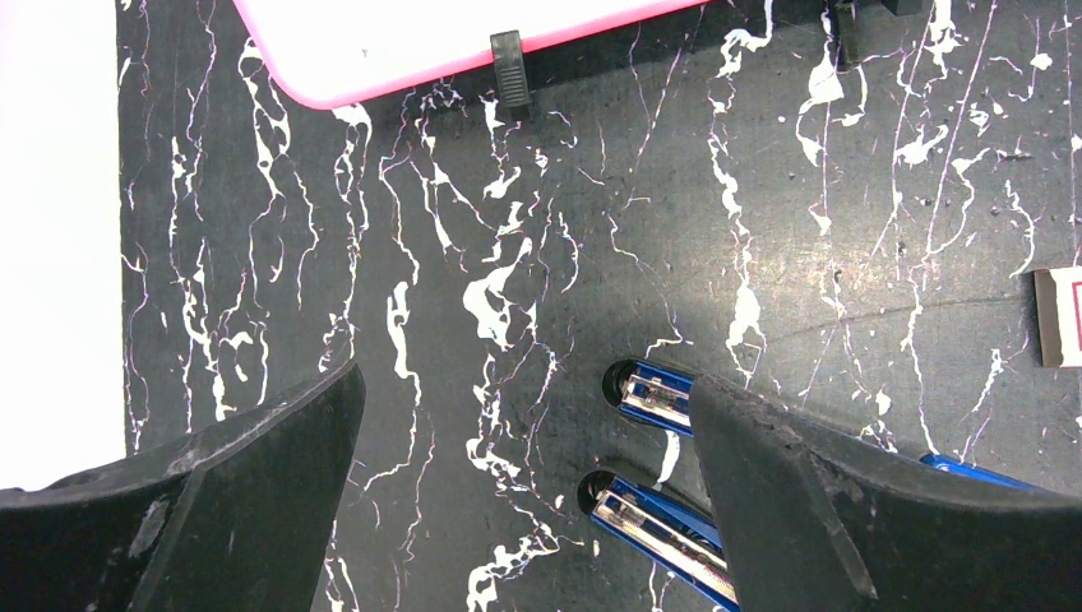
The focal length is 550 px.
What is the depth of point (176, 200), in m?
0.347
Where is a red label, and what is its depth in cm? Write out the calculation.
Pixel: (1059, 316)
Opposite edges: (1057, 269), (1057, 367)
Size in pixels = 367 - 269 = 98 px
Real size: about 3.8 cm
Distance from the camera = focal length * real size / size in pixels = 550 * 3.8 / 98 = 21.3 cm
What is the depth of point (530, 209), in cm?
28.3
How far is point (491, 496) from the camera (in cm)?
28.7
